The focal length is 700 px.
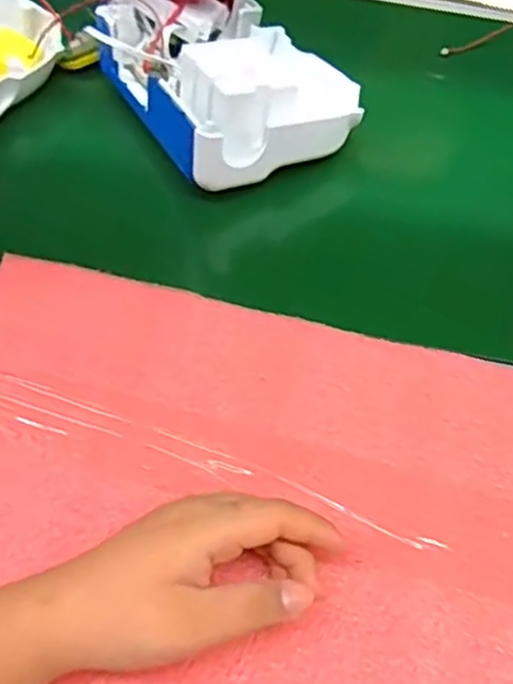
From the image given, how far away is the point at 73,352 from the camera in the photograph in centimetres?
42.2

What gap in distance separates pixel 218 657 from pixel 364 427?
14.0 centimetres

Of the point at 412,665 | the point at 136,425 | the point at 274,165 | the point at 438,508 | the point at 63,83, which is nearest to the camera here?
the point at 412,665

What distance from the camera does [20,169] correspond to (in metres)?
0.564

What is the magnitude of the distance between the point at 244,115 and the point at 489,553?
12.98 inches

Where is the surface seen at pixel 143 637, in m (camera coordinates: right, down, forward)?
(-0.043, 0.115, 0.276)

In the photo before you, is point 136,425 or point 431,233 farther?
point 431,233

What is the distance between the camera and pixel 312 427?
38.8 centimetres

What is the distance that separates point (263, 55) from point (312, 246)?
141mm

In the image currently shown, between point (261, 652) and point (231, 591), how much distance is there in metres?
0.057

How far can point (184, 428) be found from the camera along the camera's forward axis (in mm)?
391

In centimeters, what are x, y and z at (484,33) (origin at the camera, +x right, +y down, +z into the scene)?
(21.3, -28.5, 63.9)

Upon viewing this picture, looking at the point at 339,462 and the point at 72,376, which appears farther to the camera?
the point at 72,376

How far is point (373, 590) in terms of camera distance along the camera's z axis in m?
0.335

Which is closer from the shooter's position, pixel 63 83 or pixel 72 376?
pixel 72 376

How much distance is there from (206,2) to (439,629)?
51.3 cm

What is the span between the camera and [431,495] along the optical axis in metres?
0.359

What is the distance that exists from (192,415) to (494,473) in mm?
169

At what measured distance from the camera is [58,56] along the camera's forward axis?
0.581 m

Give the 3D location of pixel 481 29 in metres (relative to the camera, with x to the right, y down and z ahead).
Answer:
(0.210, -0.290, 0.641)

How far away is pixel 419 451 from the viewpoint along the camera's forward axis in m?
0.373

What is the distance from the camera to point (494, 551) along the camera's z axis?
1.120 ft

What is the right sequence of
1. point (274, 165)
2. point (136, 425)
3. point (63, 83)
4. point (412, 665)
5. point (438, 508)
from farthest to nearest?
point (63, 83) → point (274, 165) → point (136, 425) → point (438, 508) → point (412, 665)
